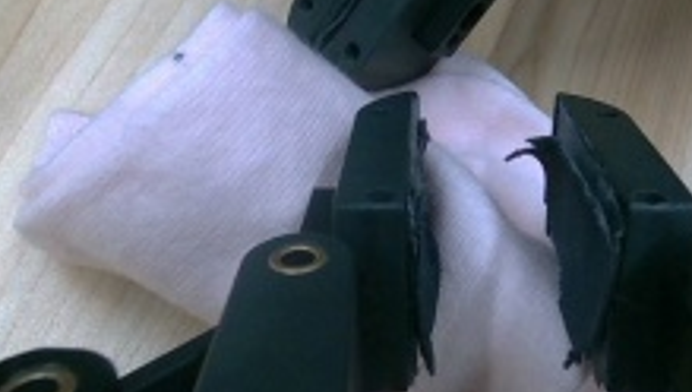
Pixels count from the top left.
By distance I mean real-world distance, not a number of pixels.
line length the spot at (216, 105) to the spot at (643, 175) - 58 millimetres
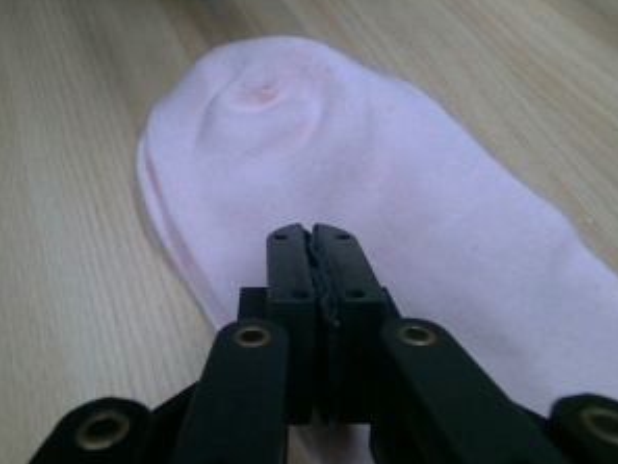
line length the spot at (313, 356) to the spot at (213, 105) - 92 millimetres
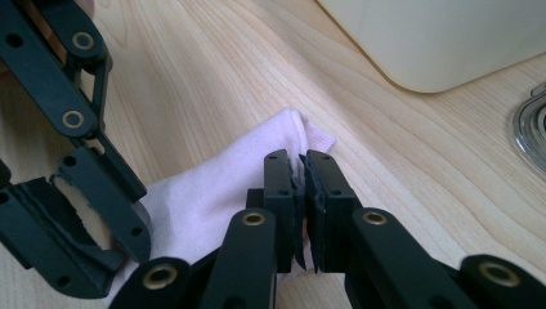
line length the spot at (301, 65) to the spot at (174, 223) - 125 millimetres
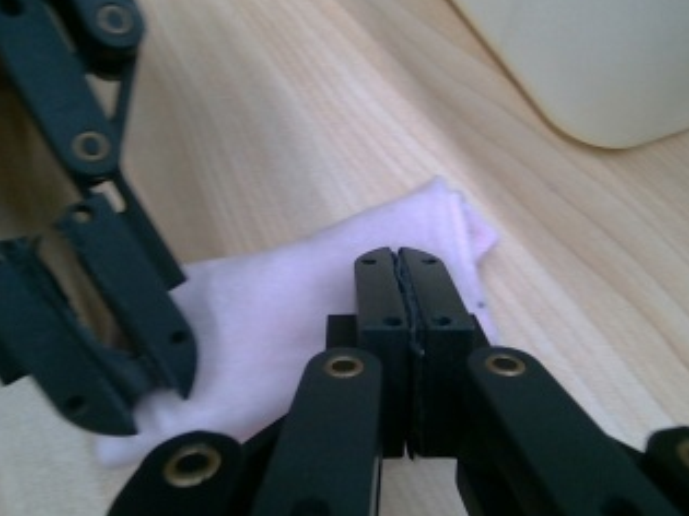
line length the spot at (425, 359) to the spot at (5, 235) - 123 millimetres
